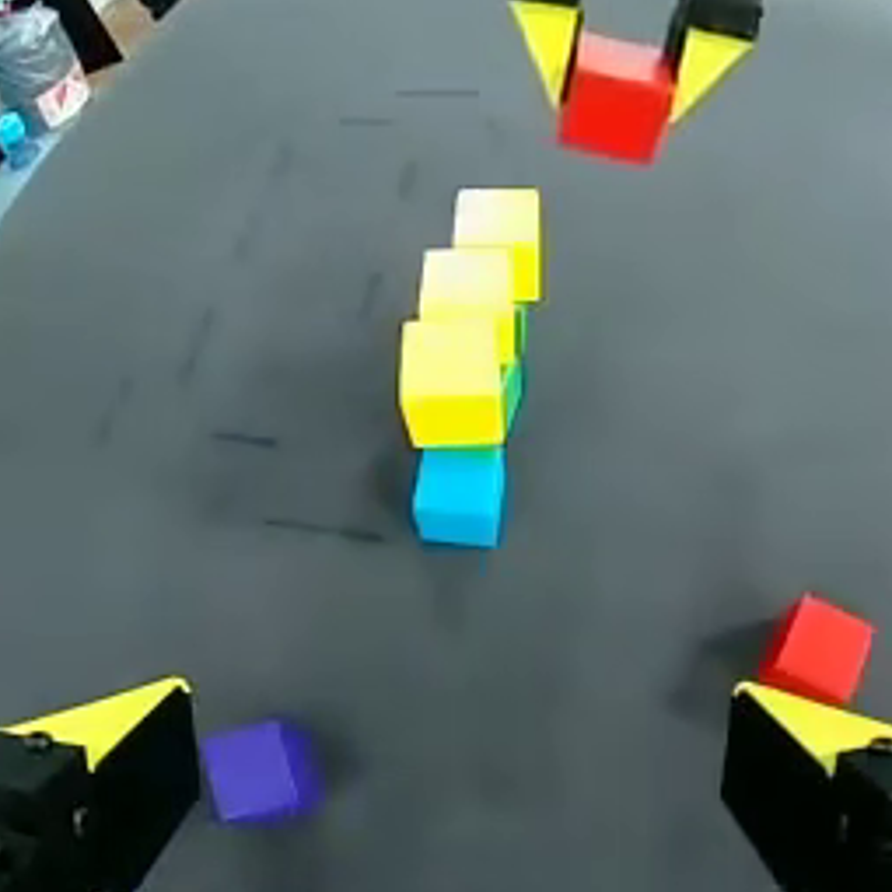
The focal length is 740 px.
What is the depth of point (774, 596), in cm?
26.5
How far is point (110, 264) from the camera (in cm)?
39.9
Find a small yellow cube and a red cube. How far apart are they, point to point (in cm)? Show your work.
Small yellow cube: pixel (466, 278), depth ≈ 24.3 cm
Red cube: pixel (816, 662), depth ≈ 22.2 cm
Gap across the image ≈ 17.7 cm
Depth gap = 24.3 - 22.2 = 2.1 cm
Distance = √(gap across the image² + depth gap²) = √(17.7² + 2.1²) = 17.8 cm
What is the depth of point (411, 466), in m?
0.310
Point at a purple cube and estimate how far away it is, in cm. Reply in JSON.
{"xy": [257, 760], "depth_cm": 22.4}
